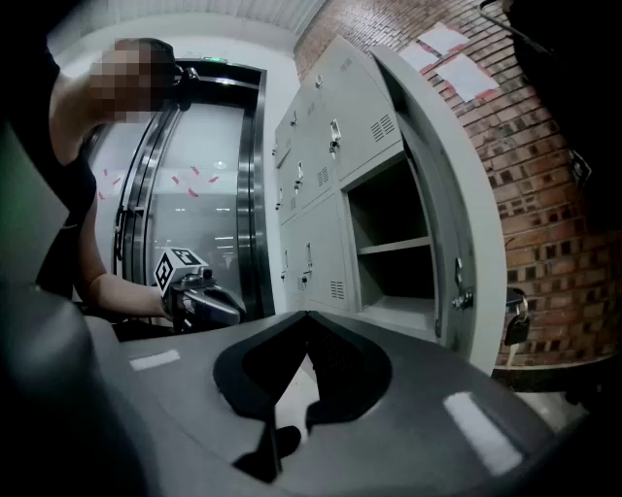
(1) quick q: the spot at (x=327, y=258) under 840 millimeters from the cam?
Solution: yes
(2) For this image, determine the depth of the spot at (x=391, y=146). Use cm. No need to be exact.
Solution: approximately 31 centimeters
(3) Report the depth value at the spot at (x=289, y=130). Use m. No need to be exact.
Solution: approximately 0.81 meters
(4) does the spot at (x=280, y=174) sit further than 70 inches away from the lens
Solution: no
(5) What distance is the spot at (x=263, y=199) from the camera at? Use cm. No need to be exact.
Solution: approximately 96 centimeters
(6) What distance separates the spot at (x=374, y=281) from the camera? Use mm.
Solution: approximately 498 millimeters
